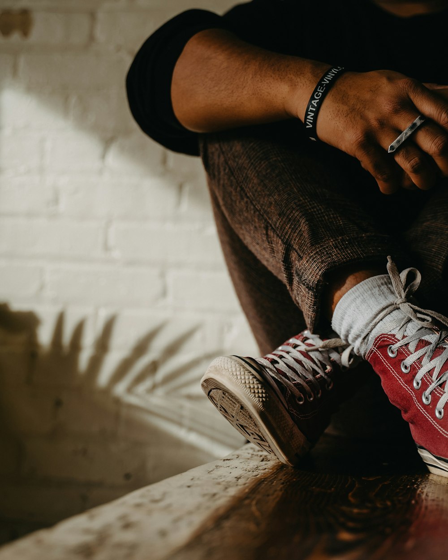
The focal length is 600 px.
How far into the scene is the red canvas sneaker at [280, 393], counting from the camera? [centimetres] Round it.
The depth is 58 centimetres.
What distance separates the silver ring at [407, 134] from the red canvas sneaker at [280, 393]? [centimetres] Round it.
It's about 28 centimetres.
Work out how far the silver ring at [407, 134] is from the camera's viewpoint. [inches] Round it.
I'd estimate 23 inches.
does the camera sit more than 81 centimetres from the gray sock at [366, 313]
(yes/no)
no
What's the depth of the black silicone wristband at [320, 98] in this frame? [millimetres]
632 millimetres.
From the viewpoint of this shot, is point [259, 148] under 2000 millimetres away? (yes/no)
yes
